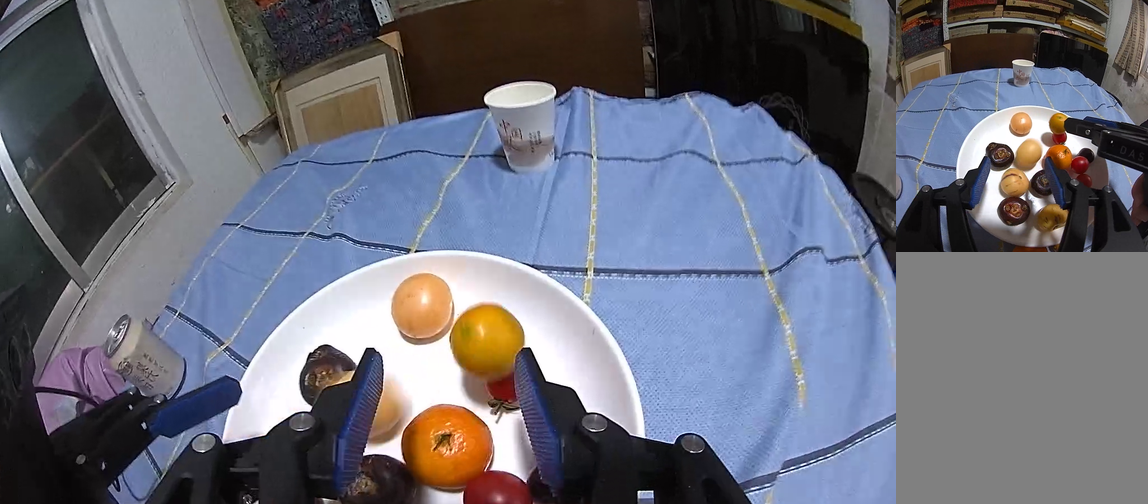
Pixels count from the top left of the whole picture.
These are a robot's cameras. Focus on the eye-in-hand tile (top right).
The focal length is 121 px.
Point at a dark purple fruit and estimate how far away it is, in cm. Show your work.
Location: (1000, 155)
Endpoints: (985, 154), (1013, 158)
Apparent size = √((1013 − 985)² + (158 − 154)²) = 28 px
Physical size ≈ 4.4 cm
Distance from the camera = focal length × physical size / apparent size = 121 × 4.4 / 28 = 19.0 cm
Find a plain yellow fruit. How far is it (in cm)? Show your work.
Location: (1028, 155)
Endpoints: (1018, 147), (1038, 161)
Apparent size = √((1038 − 1018)² + (161 − 147)²) = 24 px
Physical size ≈ 3.7 cm
Distance from the camera = focal length × physical size / apparent size = 121 × 3.7 / 24 = 18.7 cm
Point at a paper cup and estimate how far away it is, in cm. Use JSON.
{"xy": [1022, 72], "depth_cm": 35.1}
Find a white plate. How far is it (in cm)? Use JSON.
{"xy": [979, 137], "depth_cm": 20.5}
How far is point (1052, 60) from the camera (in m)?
1.055
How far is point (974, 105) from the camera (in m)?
0.306
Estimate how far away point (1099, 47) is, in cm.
96.9
